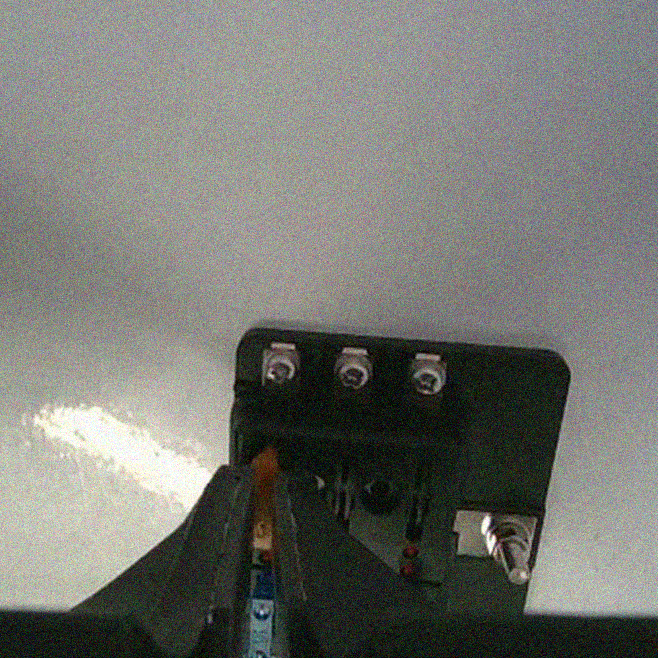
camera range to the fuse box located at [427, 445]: 154 millimeters.
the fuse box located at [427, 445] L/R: Right.
